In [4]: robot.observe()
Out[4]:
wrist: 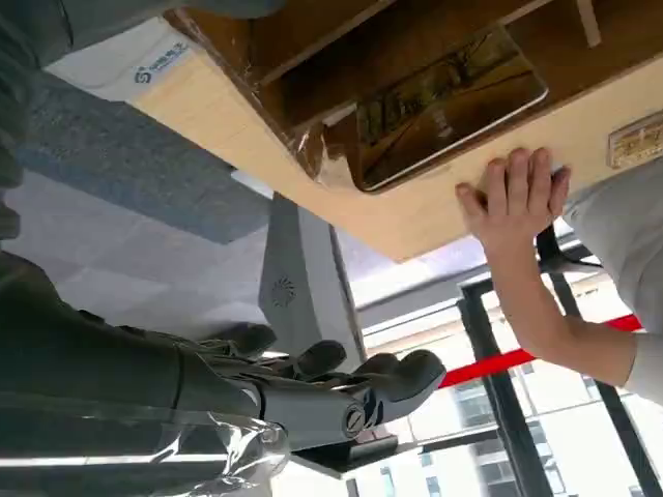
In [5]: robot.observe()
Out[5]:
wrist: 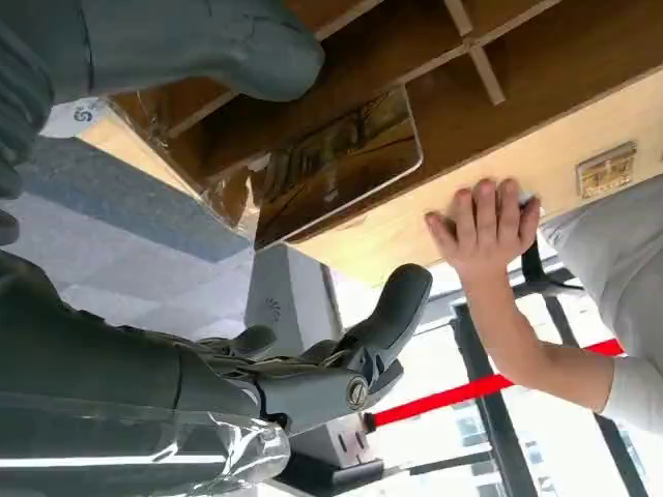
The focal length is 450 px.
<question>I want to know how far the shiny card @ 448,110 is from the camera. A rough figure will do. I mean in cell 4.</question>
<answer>5 in</answer>
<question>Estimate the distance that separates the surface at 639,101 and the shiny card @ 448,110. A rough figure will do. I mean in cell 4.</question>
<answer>16 in</answer>
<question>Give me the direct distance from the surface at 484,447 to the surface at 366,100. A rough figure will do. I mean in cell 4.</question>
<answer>151 in</answer>
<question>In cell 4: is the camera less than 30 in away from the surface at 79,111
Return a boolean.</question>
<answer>False</answer>
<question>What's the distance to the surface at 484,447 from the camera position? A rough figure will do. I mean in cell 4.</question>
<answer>136 in</answer>
